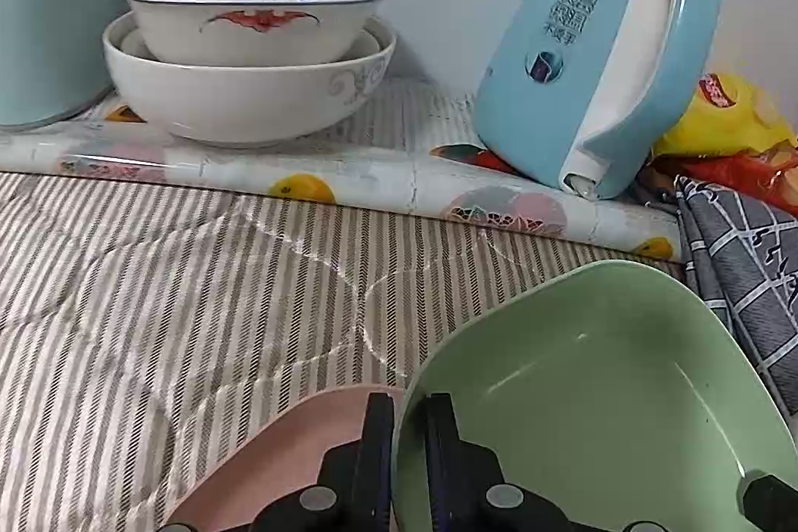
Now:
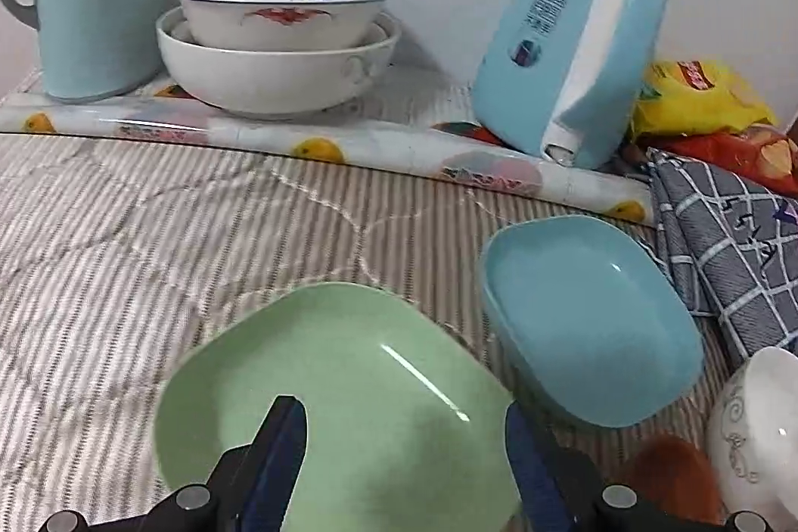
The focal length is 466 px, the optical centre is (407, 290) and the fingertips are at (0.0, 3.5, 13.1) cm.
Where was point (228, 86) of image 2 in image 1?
[190, 109]
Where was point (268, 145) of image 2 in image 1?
[240, 182]
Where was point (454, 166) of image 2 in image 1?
[466, 206]
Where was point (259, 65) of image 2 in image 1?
[227, 83]
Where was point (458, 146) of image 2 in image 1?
[467, 178]
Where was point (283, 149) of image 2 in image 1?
[258, 187]
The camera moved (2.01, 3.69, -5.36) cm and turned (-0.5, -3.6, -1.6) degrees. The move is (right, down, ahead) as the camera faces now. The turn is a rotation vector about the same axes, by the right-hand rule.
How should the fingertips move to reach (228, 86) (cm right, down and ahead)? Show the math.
In image 1: (190, 109)
Lens distortion: too large to triangulate
Depth ≈ 27.4 cm
Right of the camera ≈ -12.0 cm
Down from the camera ≈ -13.6 cm
From the fingertips = (right, down, depth) - fingertips = (-12.0, -13.6, 27.4) - (0.0, 3.5, 13.1) = (-12.0, -17.1, 14.3) cm
Between the fingers? no
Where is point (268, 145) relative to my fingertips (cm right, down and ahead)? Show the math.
In image 1: (240, 182)
Lens distortion: too large to triangulate
Depth ≈ 30.8 cm
Right of the camera ≈ -9.8 cm
Down from the camera ≈ -10.2 cm
From the fingertips = (right, down, depth) - fingertips = (-9.8, -10.2, 30.8) - (0.0, 3.5, 13.1) = (-9.8, -13.7, 17.7) cm
Between the fingers? no
